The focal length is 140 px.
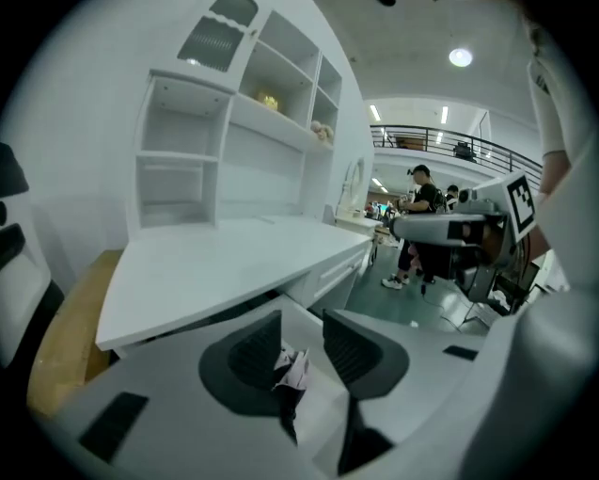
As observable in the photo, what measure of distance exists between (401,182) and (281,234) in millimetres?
5026

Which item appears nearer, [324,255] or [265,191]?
[324,255]

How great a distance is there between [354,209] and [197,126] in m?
1.79

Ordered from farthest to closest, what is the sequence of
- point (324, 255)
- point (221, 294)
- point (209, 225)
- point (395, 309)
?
point (395, 309) → point (209, 225) → point (324, 255) → point (221, 294)

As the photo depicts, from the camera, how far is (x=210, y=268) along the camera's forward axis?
25.9 cm

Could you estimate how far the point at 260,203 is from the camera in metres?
0.85

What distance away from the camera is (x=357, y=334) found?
66 mm

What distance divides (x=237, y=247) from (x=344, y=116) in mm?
1600

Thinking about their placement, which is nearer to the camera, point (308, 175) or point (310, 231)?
point (310, 231)

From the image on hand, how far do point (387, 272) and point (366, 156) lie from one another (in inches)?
69.13

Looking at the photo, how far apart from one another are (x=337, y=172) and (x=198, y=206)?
1250mm

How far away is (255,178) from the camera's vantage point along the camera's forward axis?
0.77 metres

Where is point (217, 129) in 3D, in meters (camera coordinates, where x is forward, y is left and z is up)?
(0.405, 0.305, 0.411)

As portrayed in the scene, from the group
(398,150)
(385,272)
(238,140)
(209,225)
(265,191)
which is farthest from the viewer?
(398,150)

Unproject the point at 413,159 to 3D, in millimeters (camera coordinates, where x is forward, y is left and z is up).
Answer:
(2663, -2812, 1994)

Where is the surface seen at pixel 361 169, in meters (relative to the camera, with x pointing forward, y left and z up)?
(1.683, -0.824, 0.933)

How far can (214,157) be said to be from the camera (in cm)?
39.0

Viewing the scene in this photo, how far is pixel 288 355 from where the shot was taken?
9.26 inches

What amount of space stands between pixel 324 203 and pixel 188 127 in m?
0.87

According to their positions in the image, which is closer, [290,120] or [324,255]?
[324,255]

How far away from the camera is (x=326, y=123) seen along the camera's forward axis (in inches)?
31.42

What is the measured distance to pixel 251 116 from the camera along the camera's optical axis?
1.627ft

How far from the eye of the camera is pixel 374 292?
1459mm
